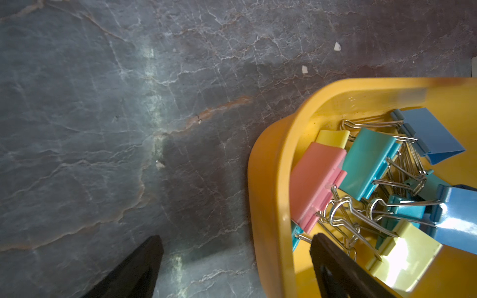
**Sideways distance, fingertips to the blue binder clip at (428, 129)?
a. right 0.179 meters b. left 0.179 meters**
a

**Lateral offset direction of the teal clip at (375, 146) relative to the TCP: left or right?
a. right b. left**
a

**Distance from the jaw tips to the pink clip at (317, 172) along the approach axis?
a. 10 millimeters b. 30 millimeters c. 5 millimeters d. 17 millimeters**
b

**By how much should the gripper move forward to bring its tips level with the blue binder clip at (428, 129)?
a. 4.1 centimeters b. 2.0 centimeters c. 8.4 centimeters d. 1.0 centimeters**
c

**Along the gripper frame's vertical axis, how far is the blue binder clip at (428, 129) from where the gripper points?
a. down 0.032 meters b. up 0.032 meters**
b

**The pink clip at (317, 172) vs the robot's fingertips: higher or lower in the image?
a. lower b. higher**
b

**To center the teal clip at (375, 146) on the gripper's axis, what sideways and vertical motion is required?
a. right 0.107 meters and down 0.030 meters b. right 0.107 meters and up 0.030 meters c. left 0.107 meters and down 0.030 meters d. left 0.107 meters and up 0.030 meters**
b

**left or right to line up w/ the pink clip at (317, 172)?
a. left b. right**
b

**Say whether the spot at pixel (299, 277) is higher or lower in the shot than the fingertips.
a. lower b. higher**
a

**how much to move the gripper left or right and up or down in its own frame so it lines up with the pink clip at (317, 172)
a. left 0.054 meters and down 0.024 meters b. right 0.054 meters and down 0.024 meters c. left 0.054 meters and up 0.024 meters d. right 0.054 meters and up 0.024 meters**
d

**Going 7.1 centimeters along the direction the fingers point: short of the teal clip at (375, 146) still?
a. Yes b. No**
b

